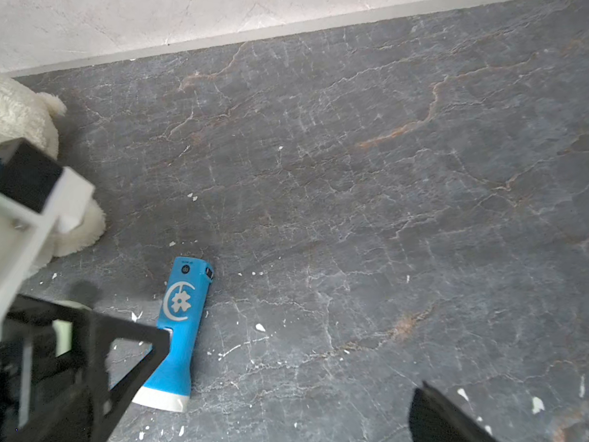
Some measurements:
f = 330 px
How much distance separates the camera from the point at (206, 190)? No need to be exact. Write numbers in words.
three hundred forty-six millimetres
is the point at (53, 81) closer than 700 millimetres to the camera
yes
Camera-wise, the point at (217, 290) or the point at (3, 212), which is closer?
the point at (3, 212)
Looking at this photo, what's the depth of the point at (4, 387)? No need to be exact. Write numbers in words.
one hundred thirty-six millimetres
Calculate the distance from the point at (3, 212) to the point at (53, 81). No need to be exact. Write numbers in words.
four hundred six millimetres
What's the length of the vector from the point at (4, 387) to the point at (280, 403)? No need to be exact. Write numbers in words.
one hundred ninety-two millimetres
